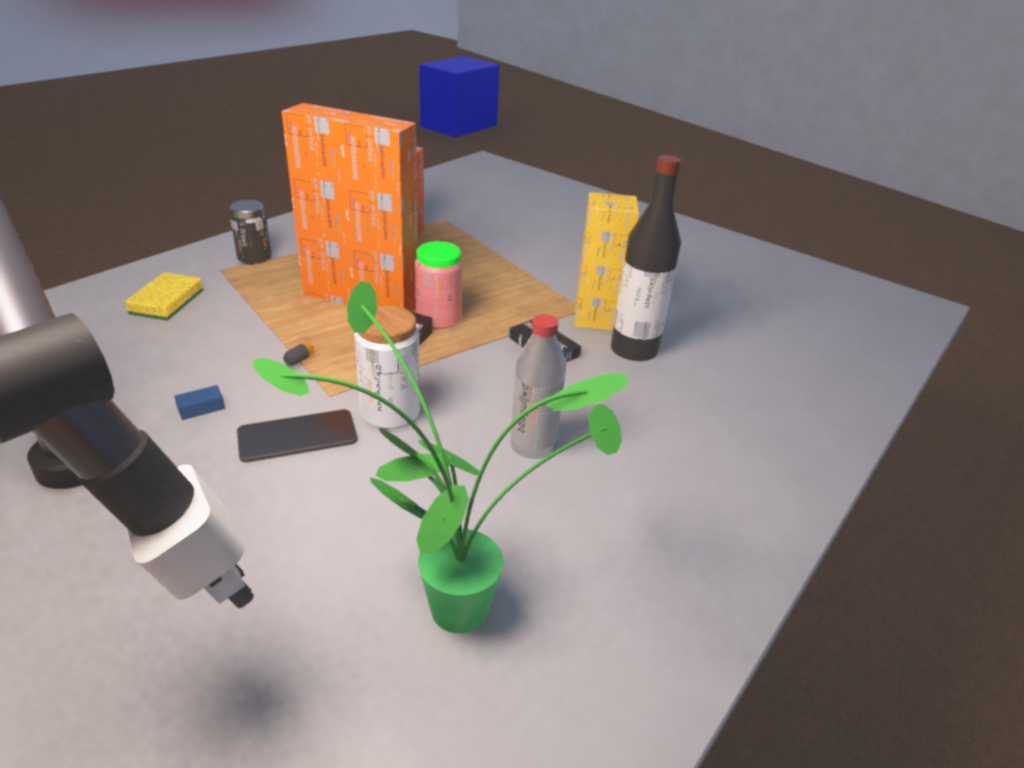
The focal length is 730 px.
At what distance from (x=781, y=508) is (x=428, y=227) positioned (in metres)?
0.910

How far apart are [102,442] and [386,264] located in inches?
27.54

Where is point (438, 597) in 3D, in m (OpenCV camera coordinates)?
(-0.067, 0.194, 0.663)

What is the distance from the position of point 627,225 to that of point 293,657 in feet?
2.423

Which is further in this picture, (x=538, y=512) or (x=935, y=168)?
(x=935, y=168)

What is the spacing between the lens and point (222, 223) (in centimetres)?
299.5

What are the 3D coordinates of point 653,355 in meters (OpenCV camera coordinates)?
(0.218, -0.044, 1.124)

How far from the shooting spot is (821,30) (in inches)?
152.77

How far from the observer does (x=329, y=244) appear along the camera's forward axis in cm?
114.5

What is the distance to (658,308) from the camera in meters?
1.070

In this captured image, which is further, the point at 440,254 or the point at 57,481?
the point at 440,254

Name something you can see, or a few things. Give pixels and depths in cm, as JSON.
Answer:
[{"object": "plug", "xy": [298, 354], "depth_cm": 104.2}]

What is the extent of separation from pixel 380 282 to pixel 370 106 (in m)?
3.812

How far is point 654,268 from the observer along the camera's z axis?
1.028m

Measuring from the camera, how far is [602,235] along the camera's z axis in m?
1.094

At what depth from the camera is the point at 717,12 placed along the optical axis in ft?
14.105

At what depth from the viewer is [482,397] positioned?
40.08 inches

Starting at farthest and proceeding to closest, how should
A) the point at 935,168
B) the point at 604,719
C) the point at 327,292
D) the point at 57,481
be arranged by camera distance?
the point at 935,168 → the point at 327,292 → the point at 57,481 → the point at 604,719
